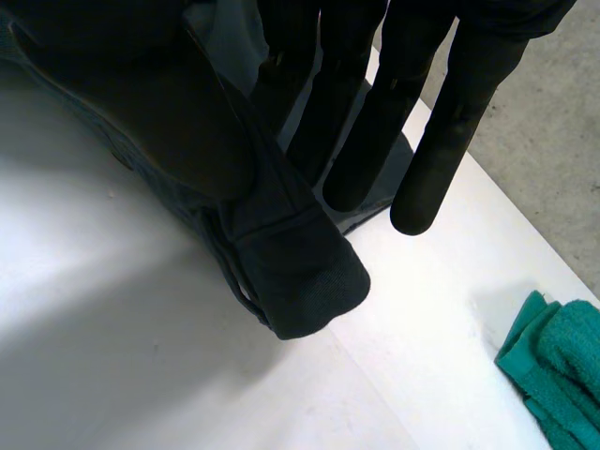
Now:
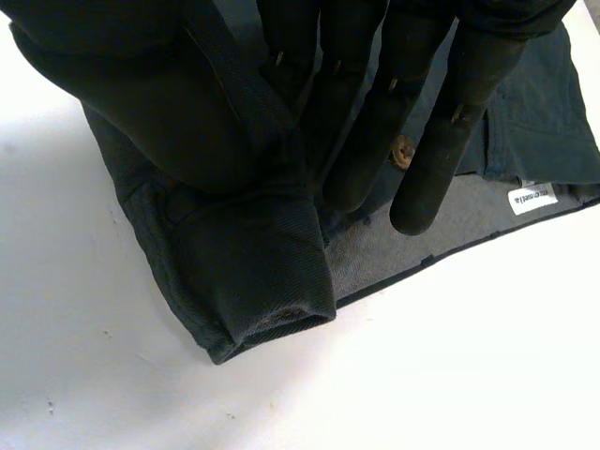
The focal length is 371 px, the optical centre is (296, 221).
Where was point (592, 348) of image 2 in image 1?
[450, 328]
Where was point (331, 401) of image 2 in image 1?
out of view
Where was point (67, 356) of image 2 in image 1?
out of view
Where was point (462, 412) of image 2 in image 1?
[346, 422]
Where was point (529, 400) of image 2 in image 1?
[404, 391]
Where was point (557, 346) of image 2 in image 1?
[419, 338]
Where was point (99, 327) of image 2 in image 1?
out of view
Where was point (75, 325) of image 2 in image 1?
out of view
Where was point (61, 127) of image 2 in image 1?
out of view
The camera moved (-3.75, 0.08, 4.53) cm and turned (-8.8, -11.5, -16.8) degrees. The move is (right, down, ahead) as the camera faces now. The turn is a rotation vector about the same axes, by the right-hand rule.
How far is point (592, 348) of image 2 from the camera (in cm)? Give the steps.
Match in image 1: (450, 328)
Lens distortion: small
Without the rotation = (450, 328) rotated by (8.8, 11.5, 16.8) degrees = (503, 329)
Disparity in x = 503 − 592 = -89 px
Pixels from centre = 503 − 296 = 207 px
Depth = (focal length × move right − pixels from centre × move ahead) ÷ disparity = (371 × (-3.75) − 207 × 4.53) ÷ (-89) = (-1391.25 − 937.71) ÷ (-89) = -2328.96 ÷ (-89) = 26.2 cm
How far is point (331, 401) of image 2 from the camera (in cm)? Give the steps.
Match in image 1: out of view, so can't triangulate
Depth by eye ≈ 14.5 cm
